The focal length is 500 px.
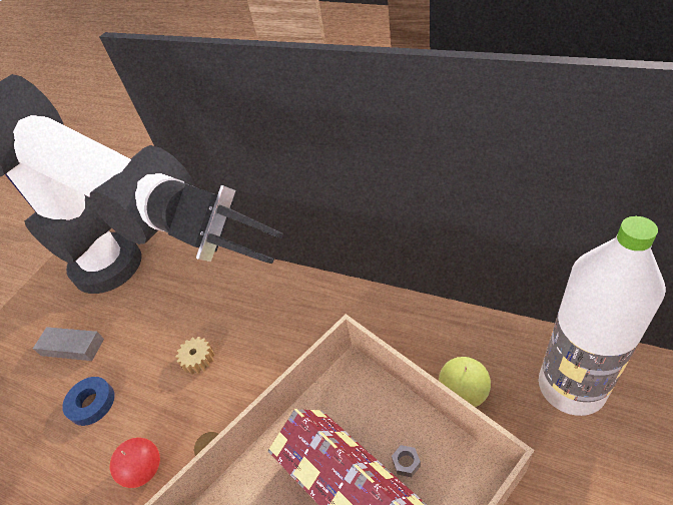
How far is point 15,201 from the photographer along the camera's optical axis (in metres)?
2.429

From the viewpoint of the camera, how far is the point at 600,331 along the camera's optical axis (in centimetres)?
52.4

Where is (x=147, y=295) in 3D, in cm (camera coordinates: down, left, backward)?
(7.8, 34.5, -92.0)

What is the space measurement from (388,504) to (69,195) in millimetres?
670

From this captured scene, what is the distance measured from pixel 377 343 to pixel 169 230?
1.050 feet

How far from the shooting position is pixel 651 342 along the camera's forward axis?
42.60 inches

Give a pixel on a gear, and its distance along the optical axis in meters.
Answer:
(195, 355), 0.789 meters

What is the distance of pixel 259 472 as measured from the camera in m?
0.674

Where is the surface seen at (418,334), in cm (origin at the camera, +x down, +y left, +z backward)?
(12.7, -12.7, -78.2)

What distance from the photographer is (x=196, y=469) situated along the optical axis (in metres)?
0.631

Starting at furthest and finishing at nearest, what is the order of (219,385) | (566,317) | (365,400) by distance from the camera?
(219,385), (365,400), (566,317)

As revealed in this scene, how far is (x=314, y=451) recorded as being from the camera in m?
0.599

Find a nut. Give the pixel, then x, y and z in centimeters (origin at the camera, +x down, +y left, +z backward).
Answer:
(410, 453), at (25.9, -9.5, -65.0)

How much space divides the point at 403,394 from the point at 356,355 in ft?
0.312

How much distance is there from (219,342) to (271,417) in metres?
0.178

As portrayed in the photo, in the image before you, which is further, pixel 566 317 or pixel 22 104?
pixel 22 104

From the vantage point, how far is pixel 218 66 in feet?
3.215

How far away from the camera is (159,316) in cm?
88.3
